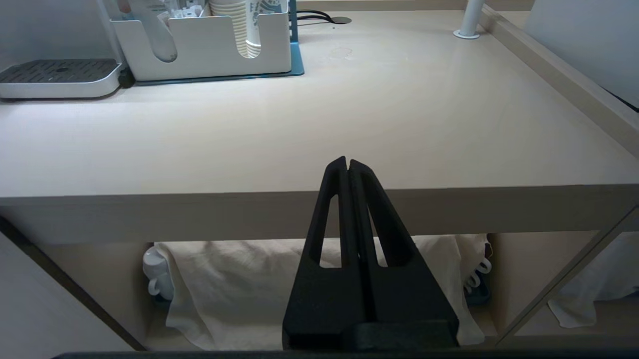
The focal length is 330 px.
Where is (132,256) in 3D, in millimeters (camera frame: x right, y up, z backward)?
(-384, -149, -669)

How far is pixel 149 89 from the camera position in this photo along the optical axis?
55.6 centimetres

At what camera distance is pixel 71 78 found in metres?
0.53

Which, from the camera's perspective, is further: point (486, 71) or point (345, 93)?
point (486, 71)

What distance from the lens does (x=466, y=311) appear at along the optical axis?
0.73 metres

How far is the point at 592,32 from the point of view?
53.0 centimetres

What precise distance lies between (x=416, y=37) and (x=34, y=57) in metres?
0.74

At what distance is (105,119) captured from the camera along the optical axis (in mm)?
488

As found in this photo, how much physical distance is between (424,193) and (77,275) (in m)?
0.55

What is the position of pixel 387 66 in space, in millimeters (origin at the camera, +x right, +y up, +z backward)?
(128, 221, -613)

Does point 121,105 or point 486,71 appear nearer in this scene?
point 121,105

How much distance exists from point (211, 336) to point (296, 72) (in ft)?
1.95

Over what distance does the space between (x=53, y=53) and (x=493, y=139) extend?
0.74m

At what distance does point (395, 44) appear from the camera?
2.283 feet

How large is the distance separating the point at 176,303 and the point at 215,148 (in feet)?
1.50

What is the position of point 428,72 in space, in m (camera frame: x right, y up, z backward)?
(0.199, 0.204, -0.594)

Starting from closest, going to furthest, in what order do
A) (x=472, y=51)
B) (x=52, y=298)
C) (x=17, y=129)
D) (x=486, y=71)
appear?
(x=17, y=129) → (x=52, y=298) → (x=486, y=71) → (x=472, y=51)

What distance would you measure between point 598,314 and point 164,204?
97.1 cm

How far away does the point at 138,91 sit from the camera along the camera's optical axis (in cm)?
54.8

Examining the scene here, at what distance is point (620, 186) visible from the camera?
387mm

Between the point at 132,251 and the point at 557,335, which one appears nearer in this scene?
the point at 132,251

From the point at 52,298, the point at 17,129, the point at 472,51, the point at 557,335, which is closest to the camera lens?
the point at 17,129

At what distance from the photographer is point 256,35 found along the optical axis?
541mm
